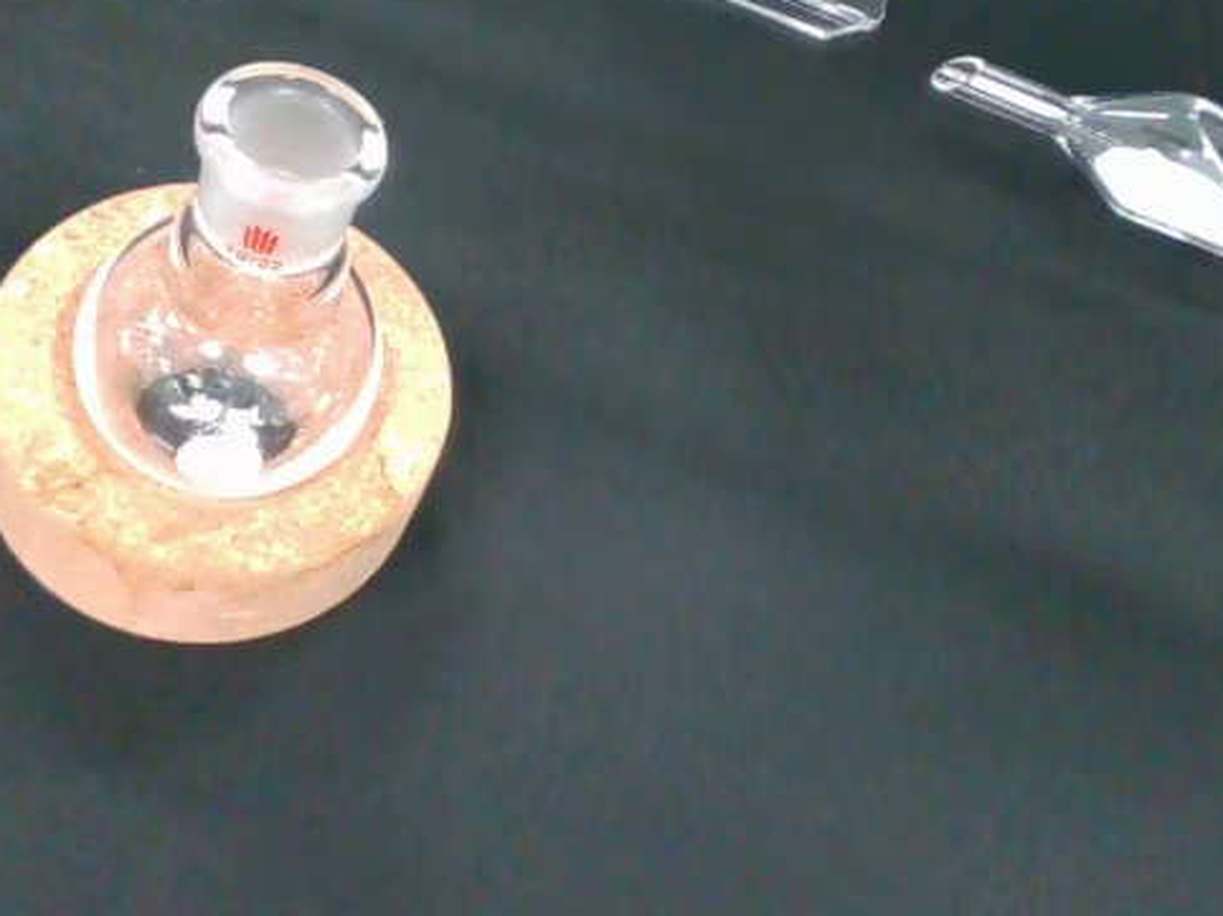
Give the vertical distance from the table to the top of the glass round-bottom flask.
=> 3.6 in
